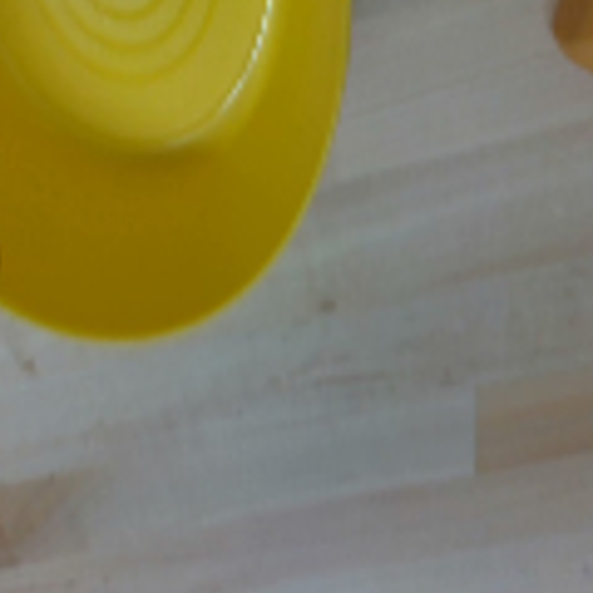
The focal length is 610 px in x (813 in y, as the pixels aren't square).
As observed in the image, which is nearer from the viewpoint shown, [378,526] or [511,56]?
[511,56]

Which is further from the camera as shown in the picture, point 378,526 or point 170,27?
point 378,526

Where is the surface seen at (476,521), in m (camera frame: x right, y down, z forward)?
(0.079, 0.074, 0.271)

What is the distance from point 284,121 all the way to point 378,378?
0.094 m

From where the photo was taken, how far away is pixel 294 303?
0.747 feet

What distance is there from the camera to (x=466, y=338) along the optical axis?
0.235m

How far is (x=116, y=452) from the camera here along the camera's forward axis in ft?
0.827

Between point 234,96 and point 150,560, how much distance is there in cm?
16.6

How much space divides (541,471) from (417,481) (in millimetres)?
52

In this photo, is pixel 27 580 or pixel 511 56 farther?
pixel 27 580

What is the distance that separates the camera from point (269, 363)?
0.238m

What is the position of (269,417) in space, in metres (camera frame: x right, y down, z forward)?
(-0.011, 0.037, 0.247)

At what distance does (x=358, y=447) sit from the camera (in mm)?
254

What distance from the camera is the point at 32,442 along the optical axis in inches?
9.83

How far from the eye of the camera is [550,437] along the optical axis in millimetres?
254

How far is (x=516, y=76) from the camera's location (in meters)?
0.198

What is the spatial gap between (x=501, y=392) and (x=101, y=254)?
158 millimetres

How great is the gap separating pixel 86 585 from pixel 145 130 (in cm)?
16.8

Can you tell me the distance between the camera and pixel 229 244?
18.1 cm

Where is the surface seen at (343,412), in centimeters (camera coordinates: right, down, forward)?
(1.9, 3.5, 24.7)

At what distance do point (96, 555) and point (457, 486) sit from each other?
6.30 inches
